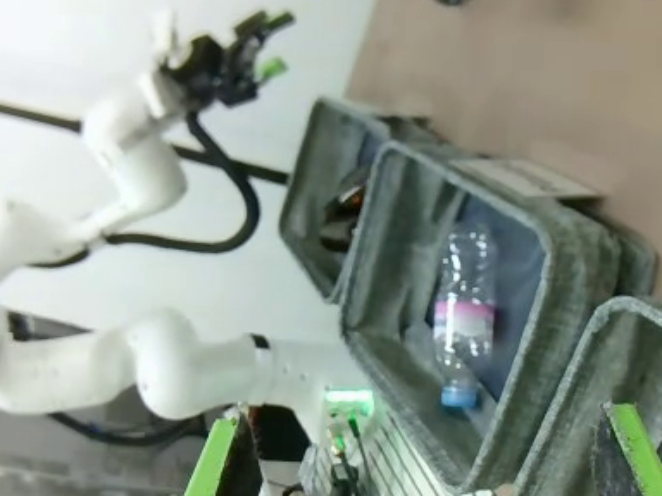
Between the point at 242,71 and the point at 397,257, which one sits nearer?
the point at 397,257

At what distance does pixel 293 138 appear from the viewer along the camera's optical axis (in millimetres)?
1538

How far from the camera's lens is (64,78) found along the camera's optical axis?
4.526ft

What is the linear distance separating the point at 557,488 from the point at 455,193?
1.098 ft

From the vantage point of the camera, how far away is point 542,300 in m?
0.38

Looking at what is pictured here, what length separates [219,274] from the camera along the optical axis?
1.78m

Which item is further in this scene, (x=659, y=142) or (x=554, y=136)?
(x=554, y=136)

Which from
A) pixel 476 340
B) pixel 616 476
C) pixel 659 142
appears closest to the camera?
pixel 616 476

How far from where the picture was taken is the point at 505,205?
1.408 ft

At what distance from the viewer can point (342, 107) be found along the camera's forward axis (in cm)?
82.3

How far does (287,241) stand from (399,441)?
1.156 ft

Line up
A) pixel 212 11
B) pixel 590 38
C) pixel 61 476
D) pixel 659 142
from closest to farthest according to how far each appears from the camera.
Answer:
1. pixel 659 142
2. pixel 590 38
3. pixel 212 11
4. pixel 61 476

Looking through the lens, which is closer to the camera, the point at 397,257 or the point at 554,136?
the point at 554,136

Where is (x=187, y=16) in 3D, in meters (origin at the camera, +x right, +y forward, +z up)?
(-0.338, 1.342, 0.524)

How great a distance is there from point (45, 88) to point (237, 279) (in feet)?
2.49

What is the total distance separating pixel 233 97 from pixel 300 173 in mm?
187

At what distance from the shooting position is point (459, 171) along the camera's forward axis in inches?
19.87

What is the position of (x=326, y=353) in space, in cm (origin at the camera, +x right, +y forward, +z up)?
(-0.9, 107.3, -18.3)

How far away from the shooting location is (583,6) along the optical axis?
521 mm

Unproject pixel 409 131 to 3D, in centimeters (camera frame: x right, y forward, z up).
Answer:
(9.1, 72.6, 13.8)

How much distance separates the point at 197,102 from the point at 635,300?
26.41 inches

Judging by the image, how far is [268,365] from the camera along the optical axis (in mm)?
1041

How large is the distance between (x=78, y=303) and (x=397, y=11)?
4.330 feet
